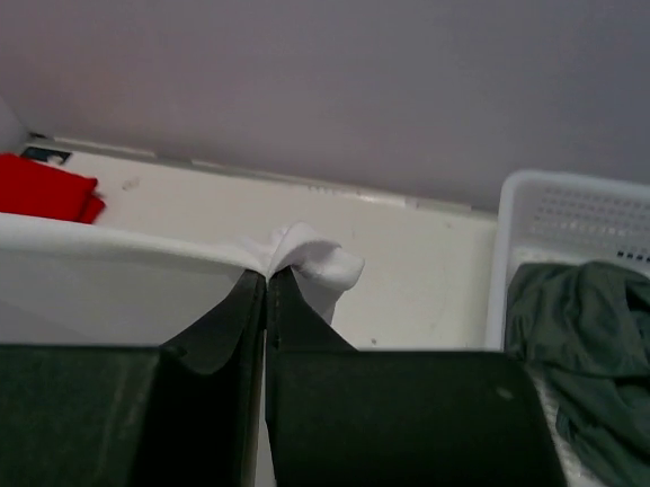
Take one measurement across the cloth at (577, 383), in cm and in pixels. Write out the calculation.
Actual size: about 19.3 cm
Edge pixels: (577, 266), (577, 453)
Size in pixels = 453 - 266 = 187 px
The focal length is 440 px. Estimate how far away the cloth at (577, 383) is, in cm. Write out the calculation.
Distance from the camera = focal length * actual size / size in pixels = 440 * 19.3 / 187 = 45.4 cm
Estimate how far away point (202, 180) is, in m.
0.723
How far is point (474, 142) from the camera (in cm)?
56.5
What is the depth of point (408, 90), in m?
0.540
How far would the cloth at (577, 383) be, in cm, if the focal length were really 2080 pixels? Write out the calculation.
Distance from the camera = focal length * actual size / size in pixels = 2080 * 19.3 / 187 = 214.7 cm
